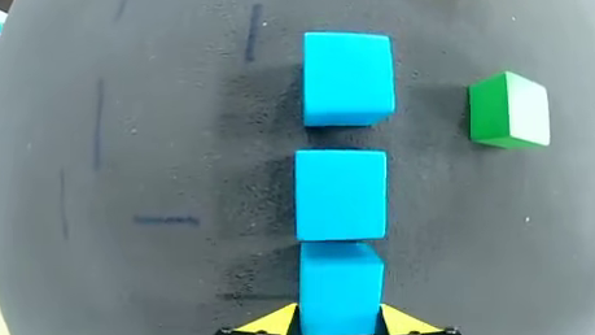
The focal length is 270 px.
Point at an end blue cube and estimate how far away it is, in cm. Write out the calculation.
Location: (338, 291)
Edges: (300, 290), (383, 290)
Size in the image = 383 - 300 = 83 px
Real size ≈ 3.0 cm
Depth = focal length * real size / size in the image = 270 * 3.0 / 83 = 9.8 cm
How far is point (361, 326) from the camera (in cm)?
9.6
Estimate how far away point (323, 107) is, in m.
0.08
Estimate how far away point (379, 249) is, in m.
0.12
